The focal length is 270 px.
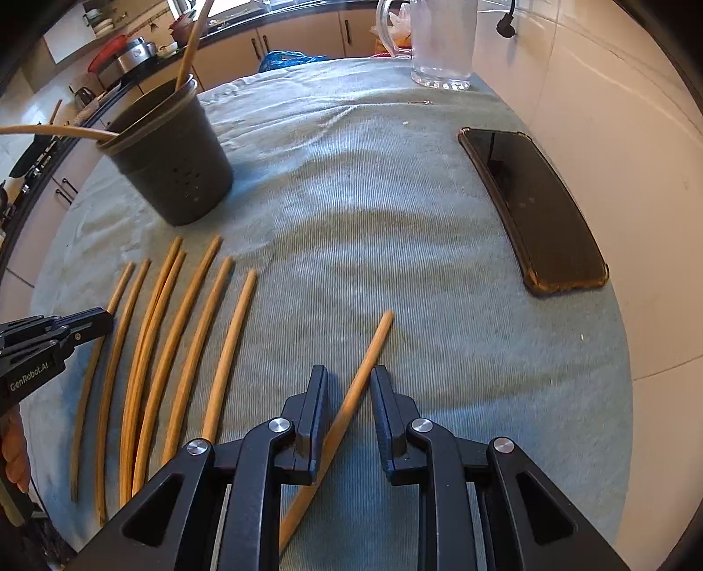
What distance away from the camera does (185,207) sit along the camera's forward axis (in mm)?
168

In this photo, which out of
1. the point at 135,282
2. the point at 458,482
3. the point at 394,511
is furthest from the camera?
the point at 135,282

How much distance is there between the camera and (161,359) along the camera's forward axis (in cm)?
13.5

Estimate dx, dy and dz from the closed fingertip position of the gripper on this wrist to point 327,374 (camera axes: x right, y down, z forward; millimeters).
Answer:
(-10, -4, -7)

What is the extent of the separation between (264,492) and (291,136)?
0.255 metres

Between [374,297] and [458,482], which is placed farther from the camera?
[374,297]

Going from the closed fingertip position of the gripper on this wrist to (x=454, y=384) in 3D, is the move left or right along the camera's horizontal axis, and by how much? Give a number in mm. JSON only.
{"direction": "right", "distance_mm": 52}

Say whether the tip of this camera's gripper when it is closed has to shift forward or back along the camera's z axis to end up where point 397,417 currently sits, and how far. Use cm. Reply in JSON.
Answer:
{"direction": "back", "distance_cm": 4.7}

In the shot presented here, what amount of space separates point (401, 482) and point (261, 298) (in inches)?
4.74

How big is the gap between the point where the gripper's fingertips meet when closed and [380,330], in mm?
28

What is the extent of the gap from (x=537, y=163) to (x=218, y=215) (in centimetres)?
26.4

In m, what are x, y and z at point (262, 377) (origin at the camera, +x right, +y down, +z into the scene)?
(-0.043, 0.038, 0.132)

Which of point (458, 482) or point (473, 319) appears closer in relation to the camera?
point (458, 482)

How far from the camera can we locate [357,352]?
0.435ft

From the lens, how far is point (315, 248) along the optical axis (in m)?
0.159

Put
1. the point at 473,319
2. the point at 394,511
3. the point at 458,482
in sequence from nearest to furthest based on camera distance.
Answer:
the point at 458,482, the point at 394,511, the point at 473,319

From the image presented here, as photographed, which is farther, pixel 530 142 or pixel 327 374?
pixel 530 142

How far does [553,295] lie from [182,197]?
0.259 m

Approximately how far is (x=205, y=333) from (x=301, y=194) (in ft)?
0.371

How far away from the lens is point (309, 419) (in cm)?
8.1

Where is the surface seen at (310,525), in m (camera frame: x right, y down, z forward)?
(-0.018, 0.110, 0.099)

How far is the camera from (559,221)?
0.462ft

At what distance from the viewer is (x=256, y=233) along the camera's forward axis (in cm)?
16.8

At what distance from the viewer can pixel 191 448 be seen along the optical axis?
0.063 meters

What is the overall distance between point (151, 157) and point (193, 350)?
0.410 feet

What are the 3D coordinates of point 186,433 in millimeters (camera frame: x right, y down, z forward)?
(-92, 75, 122)

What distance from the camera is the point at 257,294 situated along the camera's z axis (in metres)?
0.151
